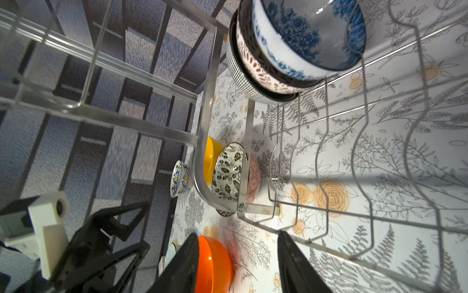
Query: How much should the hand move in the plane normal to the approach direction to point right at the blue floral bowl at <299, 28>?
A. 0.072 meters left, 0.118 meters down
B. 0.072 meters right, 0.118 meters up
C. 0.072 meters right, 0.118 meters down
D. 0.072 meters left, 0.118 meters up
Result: B
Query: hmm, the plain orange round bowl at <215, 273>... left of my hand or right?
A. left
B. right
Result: A
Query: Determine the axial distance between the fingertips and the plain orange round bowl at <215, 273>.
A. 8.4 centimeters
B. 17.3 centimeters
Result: A
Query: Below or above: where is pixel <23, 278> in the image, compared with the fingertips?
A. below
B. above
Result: A
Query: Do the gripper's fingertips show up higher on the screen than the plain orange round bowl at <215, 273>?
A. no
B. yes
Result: B
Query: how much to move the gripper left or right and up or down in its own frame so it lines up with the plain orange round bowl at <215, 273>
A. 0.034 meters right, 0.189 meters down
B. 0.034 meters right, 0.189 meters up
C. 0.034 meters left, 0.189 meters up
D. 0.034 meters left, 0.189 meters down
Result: D
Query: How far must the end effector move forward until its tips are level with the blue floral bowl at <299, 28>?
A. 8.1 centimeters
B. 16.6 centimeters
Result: B
